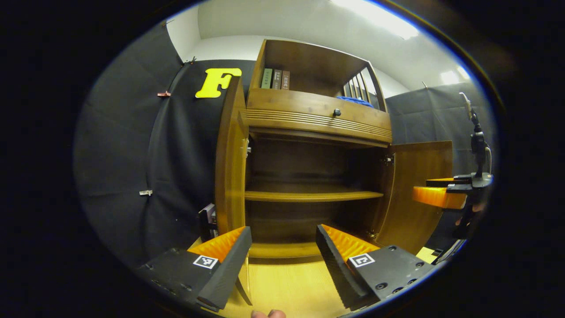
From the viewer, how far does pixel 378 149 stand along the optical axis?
20.63 inches

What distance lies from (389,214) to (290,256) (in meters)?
0.435

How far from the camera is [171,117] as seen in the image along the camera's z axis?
0.691 m

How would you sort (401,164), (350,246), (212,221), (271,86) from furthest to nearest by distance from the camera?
(271,86) > (212,221) > (401,164) > (350,246)

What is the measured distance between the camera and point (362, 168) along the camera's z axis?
0.647 metres

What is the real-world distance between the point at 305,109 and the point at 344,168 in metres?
0.557

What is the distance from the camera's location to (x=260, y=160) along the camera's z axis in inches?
29.17

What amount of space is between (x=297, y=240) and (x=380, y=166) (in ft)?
1.773

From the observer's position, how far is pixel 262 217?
2.491 feet

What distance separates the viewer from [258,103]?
401 millimetres

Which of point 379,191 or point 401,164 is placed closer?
point 401,164

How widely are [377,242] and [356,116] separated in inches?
24.00

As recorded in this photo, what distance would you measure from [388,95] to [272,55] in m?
1.249

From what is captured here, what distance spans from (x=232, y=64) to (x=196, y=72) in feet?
0.967

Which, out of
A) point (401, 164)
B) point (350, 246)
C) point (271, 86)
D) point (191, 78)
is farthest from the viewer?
point (191, 78)

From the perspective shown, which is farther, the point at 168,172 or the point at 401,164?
the point at 168,172

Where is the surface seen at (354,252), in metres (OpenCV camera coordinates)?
(0.056, 0.078, 0.075)

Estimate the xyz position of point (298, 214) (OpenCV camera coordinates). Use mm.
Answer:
(103, 358, 792)

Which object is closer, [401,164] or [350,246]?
[350,246]

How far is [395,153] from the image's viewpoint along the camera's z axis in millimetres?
421

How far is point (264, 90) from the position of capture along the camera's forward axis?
0.408 m

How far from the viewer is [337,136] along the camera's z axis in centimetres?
43.2

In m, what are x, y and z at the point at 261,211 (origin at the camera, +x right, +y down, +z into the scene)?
(-0.112, 0.321, 0.760)
